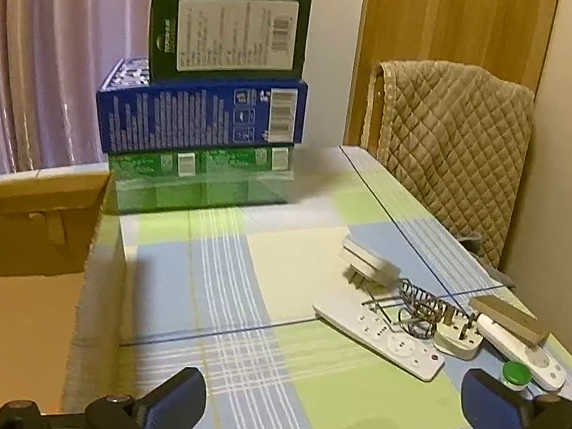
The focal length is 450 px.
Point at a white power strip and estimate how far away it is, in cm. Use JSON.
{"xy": [360, 324], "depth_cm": 46.1}
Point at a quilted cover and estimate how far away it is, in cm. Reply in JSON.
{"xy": [454, 132], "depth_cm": 89.4}
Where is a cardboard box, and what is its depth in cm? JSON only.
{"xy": [138, 116], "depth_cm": 52.3}
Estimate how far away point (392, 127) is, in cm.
83.4
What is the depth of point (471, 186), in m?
0.976
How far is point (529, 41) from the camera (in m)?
0.900
